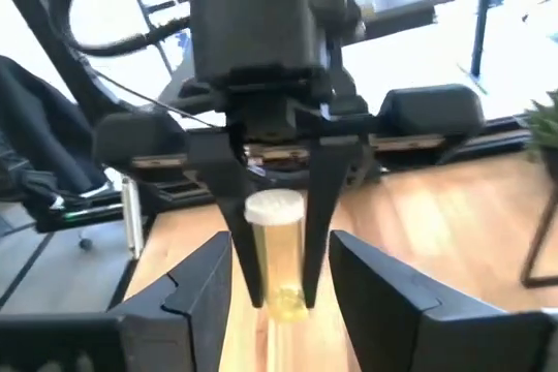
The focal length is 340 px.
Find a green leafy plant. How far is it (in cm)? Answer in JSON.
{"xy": [552, 120], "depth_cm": 41.0}
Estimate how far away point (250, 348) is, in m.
0.390
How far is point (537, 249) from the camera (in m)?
0.326
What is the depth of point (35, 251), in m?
2.457
